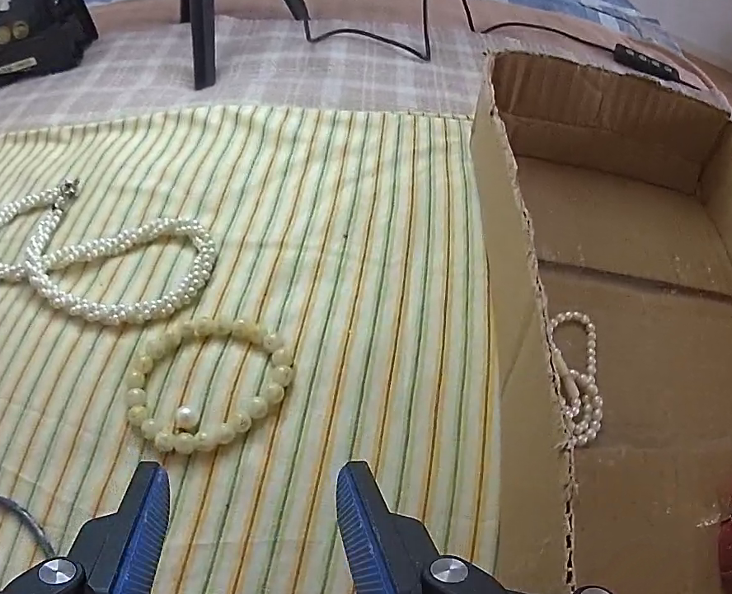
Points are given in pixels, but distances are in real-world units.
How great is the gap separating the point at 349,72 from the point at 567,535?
0.311 m

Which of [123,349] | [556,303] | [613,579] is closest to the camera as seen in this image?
[613,579]

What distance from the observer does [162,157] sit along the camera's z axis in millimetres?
258

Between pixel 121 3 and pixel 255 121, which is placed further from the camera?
pixel 121 3

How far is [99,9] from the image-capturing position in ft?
1.418

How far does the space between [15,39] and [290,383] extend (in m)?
0.382

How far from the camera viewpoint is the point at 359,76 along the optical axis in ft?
1.067

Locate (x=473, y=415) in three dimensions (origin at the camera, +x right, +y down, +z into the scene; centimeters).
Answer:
(4.0, 4.2, 18.0)

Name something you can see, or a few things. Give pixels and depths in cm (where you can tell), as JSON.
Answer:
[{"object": "twisted pearl necklace", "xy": [99, 259]}, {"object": "thin pearl strand", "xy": [581, 374]}, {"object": "striped cloth", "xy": [305, 193], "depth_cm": 24.3}, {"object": "pale yellow bead bracelet", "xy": [210, 395]}]

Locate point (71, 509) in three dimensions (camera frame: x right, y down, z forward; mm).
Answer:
(-101, 75, 145)

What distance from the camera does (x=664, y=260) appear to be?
0.228 m

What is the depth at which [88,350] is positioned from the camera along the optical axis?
18.3 cm

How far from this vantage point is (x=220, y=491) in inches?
6.15

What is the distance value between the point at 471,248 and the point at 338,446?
110mm

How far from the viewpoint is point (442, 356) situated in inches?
7.62

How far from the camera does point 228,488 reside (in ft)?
0.514

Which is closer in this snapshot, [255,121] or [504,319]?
[504,319]

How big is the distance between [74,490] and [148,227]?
12.7 centimetres
